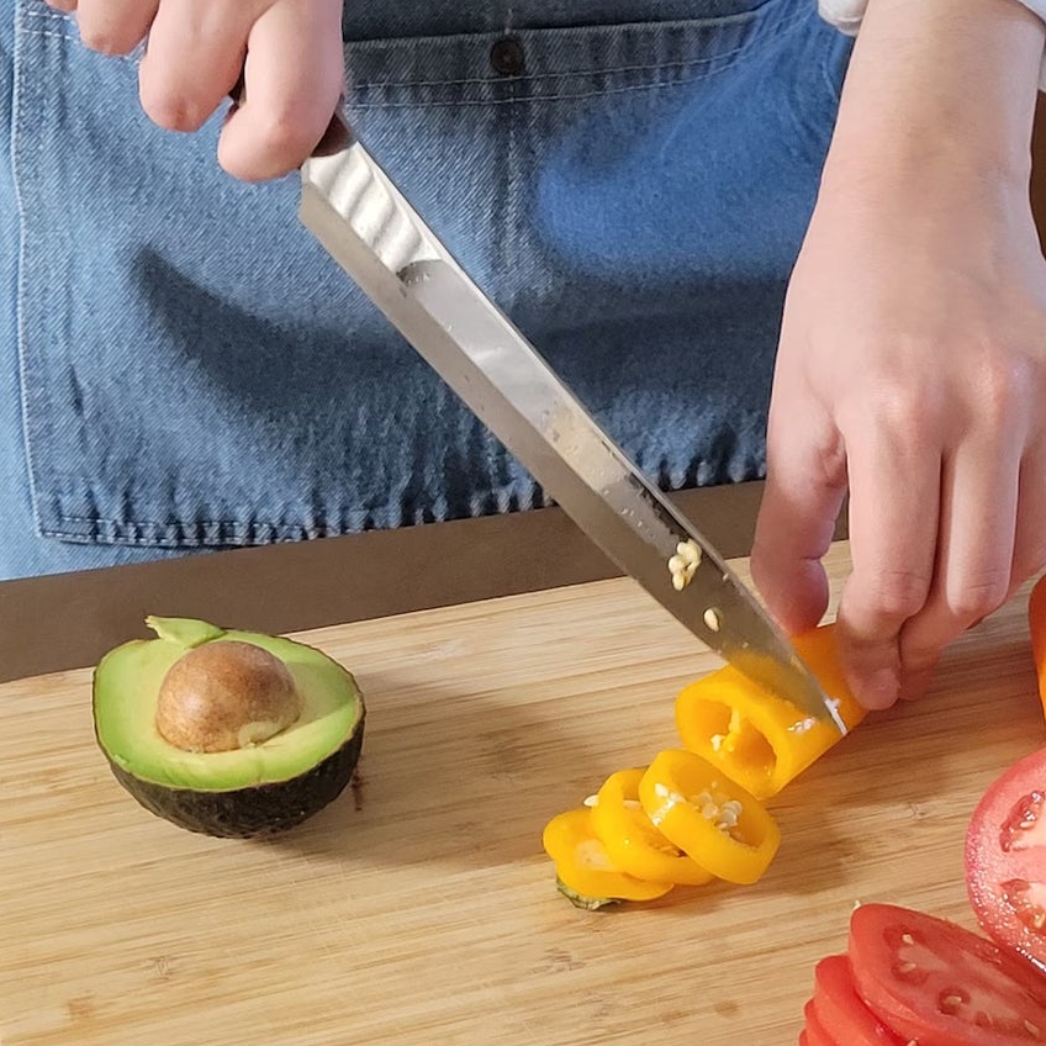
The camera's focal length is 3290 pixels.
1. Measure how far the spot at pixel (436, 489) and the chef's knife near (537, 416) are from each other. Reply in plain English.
Measured point to point, the spot at pixel (436, 489) and the chef's knife near (537, 416) are 215 millimeters apart.
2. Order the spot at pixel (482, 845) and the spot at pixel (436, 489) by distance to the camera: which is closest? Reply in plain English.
Between the spot at pixel (482, 845) and the spot at pixel (436, 489), the one more in the foreground is the spot at pixel (482, 845).
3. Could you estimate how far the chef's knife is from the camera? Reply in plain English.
As far as I can tell, the chef's knife is 917 millimeters from the camera.
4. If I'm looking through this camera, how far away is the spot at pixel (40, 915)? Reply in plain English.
The camera sees the spot at pixel (40, 915) at a depth of 918 millimeters.
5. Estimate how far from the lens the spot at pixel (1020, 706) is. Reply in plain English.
Looking through the camera, the spot at pixel (1020, 706) is about 1012 millimeters away.
